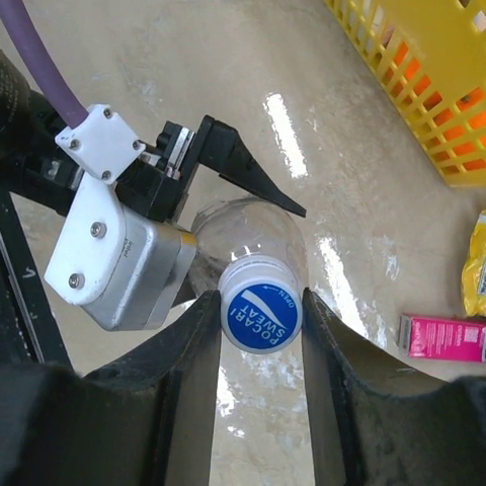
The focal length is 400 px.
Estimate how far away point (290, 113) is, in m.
0.400
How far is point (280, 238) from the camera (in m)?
0.187
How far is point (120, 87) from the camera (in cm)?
41.0
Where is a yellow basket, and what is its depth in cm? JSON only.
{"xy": [435, 60], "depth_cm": 26.1}
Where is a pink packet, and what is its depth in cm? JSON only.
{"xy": [431, 338], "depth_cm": 36.1}
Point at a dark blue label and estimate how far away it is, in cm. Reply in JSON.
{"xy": [262, 313], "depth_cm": 13.8}
